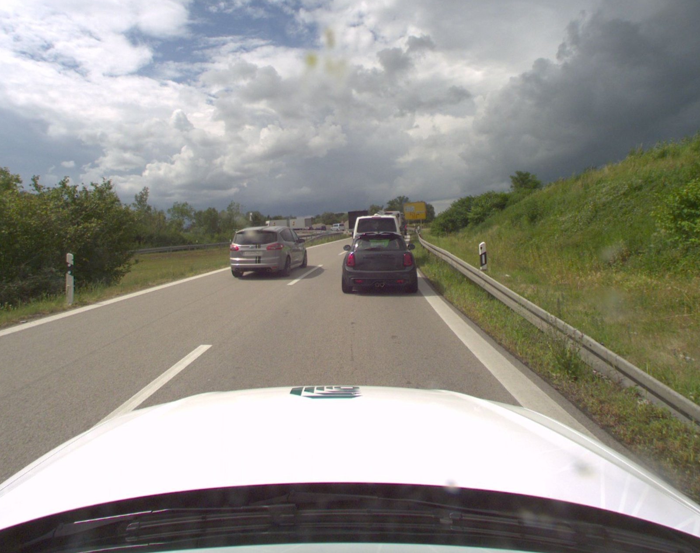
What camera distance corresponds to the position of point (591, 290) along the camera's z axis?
9227mm

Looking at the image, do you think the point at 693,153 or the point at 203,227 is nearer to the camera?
the point at 693,153

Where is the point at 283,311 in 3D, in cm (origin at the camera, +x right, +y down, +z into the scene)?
(-128, 62, 797)

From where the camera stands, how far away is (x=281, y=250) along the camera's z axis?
1281 cm

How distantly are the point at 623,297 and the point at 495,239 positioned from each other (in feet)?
58.2

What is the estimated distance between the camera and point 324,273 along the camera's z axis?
46.7ft

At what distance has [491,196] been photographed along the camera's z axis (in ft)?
162

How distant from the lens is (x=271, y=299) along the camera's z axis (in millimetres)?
9131

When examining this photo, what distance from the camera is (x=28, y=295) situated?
41.1 ft

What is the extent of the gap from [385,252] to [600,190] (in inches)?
620

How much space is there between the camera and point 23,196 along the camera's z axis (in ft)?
44.7

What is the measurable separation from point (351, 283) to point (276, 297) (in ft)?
5.59

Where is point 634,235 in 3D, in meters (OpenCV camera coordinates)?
(9.24, -1.39, 14.57)

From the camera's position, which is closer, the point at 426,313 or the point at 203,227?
the point at 426,313

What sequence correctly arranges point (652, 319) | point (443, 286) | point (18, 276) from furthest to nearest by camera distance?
point (18, 276) > point (443, 286) > point (652, 319)

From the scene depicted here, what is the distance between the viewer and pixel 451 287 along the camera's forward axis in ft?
32.5

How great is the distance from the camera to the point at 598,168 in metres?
35.8

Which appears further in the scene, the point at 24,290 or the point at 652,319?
the point at 24,290

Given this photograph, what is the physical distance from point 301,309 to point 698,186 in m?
10.5

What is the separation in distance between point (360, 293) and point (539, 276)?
491cm

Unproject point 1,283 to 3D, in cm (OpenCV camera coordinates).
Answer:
(-1097, 25, 1263)

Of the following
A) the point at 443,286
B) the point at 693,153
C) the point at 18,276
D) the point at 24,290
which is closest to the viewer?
the point at 443,286

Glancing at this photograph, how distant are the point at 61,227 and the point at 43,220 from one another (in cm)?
71
